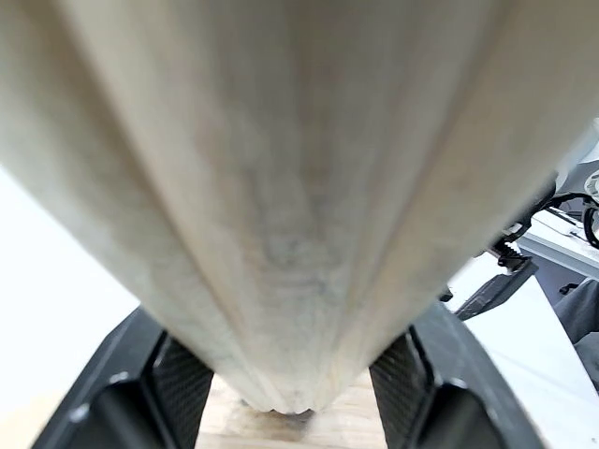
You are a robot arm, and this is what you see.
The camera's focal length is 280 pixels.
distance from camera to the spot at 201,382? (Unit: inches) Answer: 2.7 inches
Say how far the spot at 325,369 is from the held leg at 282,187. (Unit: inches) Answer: 2.0 inches
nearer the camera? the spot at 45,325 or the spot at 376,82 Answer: The spot at 376,82
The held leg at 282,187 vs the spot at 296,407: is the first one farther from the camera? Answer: No
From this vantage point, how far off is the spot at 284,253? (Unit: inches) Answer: 1.6 inches
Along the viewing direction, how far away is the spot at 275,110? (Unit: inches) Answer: 1.1 inches
